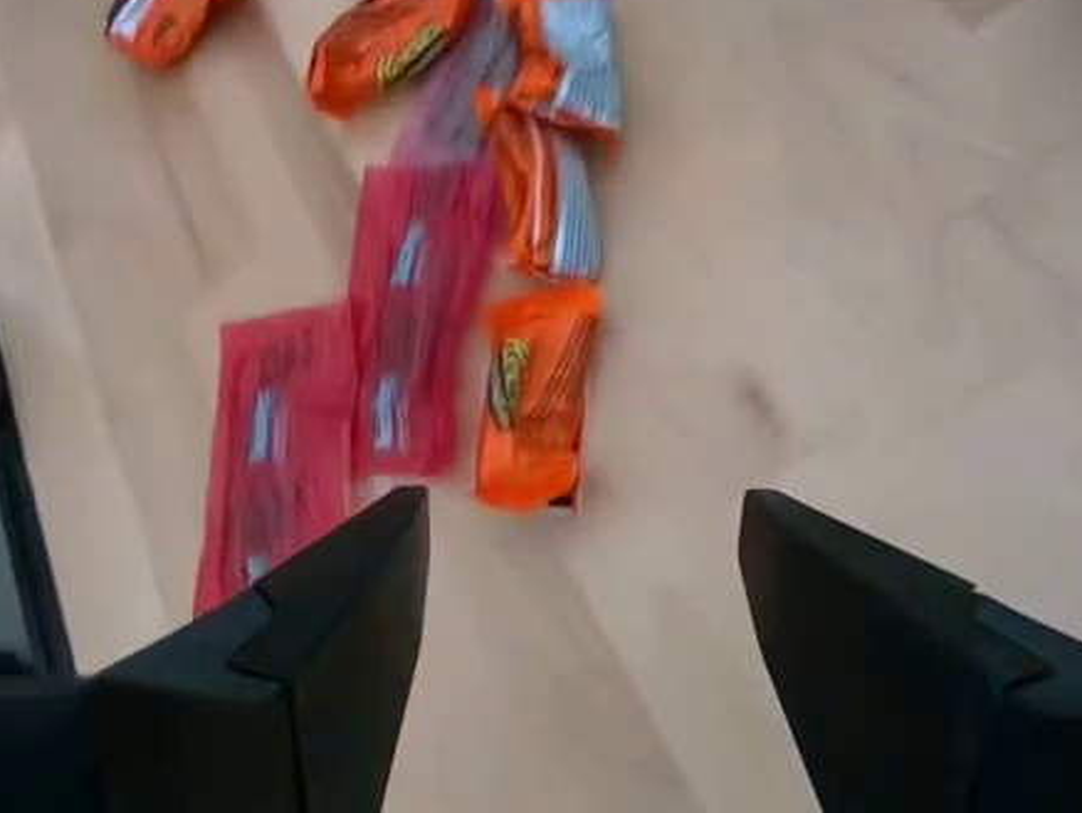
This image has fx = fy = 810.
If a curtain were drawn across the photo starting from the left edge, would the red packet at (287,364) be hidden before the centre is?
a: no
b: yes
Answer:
b
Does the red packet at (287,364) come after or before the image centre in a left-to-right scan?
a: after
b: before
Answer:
b
